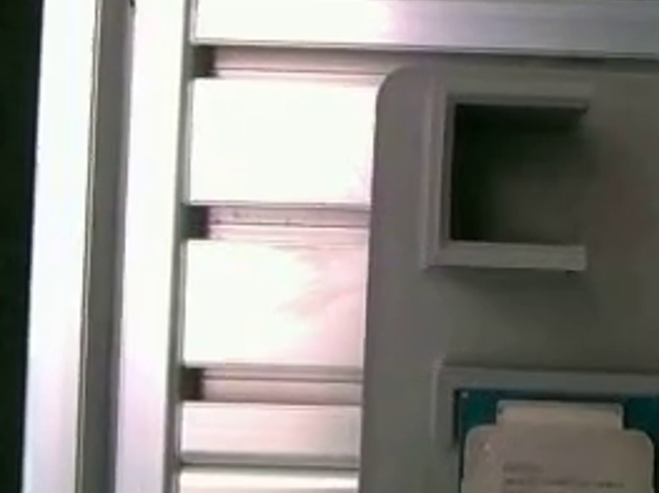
In camera coordinates, the spot at (494, 66) has a depth of 24.3 cm.
The range from the camera to the spot at (131, 429) is 25.5 cm.
The camera is separated from the spot at (344, 489) by 24.7 cm.
Seen from the camera, the spot at (266, 23) lies at a depth of 25.1 cm.
The spot at (349, 249) is at a depth of 24.7 cm.
The estimated depth of the spot at (129, 394) from the camera is 25.5 cm.
Along the camera's viewing axis, the spot at (76, 98) is 25.5 cm out.
The vector from the spot at (129, 394) to the spot at (349, 249) has a length of 6.5 cm.
